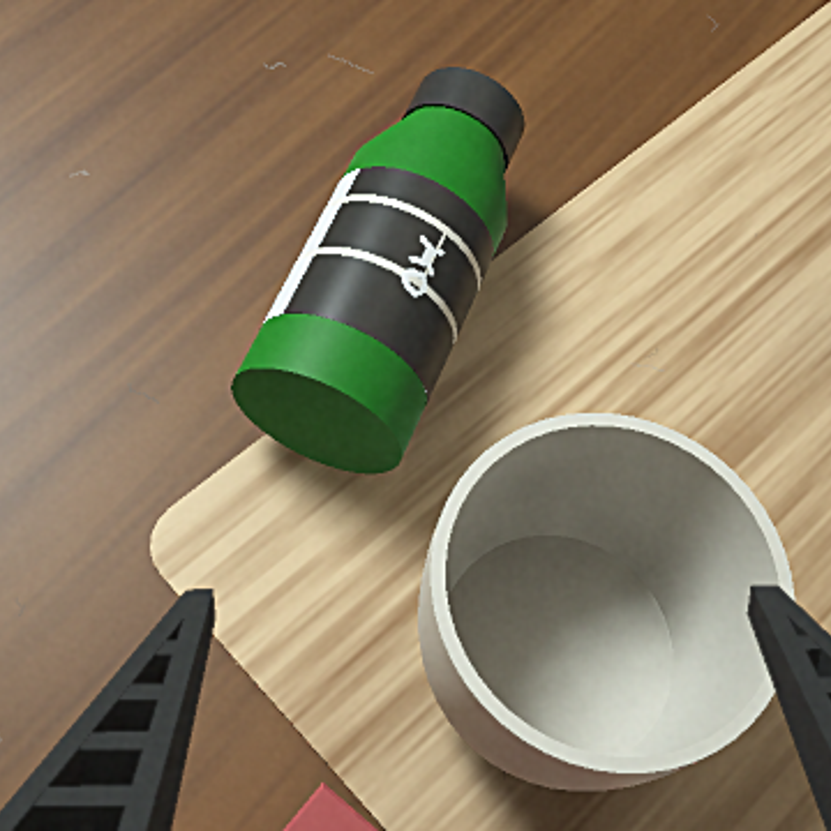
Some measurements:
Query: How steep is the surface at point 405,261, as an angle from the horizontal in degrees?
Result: 13 degrees
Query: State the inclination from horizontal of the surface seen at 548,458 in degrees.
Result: 88 degrees
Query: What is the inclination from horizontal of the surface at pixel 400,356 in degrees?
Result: 37 degrees
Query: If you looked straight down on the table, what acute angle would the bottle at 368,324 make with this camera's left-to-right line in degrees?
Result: 68 degrees
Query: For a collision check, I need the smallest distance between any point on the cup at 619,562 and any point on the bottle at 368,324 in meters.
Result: 0.02m
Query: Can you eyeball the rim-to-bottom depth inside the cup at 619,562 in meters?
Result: 0.05m
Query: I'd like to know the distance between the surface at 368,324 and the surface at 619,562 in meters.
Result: 0.09m
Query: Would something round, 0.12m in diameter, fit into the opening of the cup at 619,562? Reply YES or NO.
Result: NO
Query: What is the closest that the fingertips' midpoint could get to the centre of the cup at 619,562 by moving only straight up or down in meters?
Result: 0.04m
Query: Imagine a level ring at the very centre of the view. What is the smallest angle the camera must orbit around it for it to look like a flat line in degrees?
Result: 64 degrees
